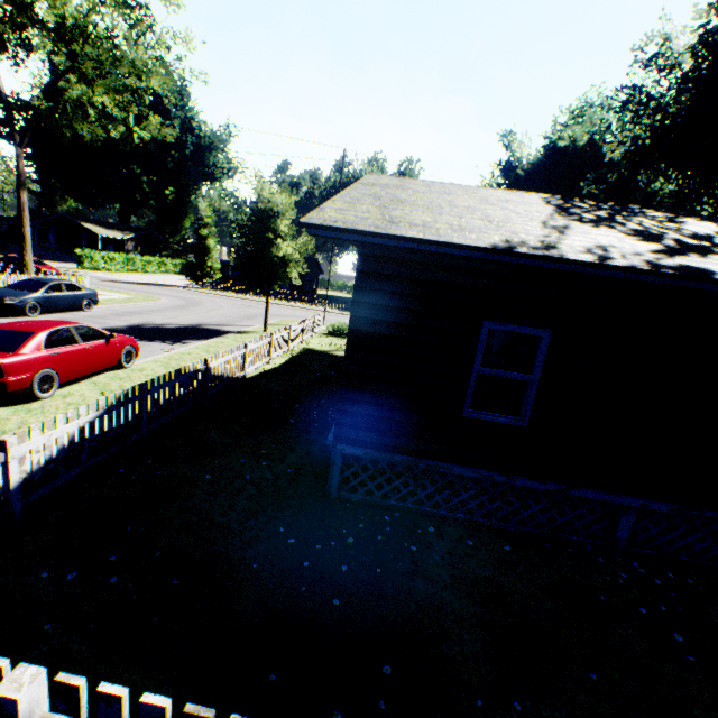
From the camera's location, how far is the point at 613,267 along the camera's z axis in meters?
4.06

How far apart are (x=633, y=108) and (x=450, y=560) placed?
32.5 metres

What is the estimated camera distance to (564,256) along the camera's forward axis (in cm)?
411

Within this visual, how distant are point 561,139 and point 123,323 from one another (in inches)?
2823

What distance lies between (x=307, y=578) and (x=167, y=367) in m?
9.61

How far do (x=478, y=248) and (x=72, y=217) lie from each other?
214ft

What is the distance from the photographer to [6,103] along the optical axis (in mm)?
21281

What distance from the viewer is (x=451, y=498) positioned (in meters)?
6.37

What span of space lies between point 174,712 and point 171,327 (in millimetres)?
18266

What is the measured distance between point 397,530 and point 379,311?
11.8 feet

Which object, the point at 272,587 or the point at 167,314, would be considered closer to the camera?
the point at 272,587

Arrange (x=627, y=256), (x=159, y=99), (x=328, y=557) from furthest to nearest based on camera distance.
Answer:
1. (x=159, y=99)
2. (x=328, y=557)
3. (x=627, y=256)

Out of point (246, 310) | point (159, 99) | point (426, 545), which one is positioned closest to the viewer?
point (426, 545)

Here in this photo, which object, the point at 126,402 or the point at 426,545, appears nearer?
the point at 426,545

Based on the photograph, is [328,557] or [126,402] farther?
[126,402]

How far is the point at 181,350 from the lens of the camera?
46.8 ft

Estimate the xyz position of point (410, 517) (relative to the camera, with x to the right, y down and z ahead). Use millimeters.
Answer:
(891, 2772, 6270)

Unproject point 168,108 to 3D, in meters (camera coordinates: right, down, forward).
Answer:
(-29.48, -38.87, 55.66)

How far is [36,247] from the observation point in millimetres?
52406

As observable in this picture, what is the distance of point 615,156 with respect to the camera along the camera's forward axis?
29516mm

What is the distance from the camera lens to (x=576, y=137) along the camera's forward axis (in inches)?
2224

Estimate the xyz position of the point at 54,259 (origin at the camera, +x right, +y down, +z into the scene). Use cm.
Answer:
(-4314, -1406, 5084)

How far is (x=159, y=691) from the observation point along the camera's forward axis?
330cm
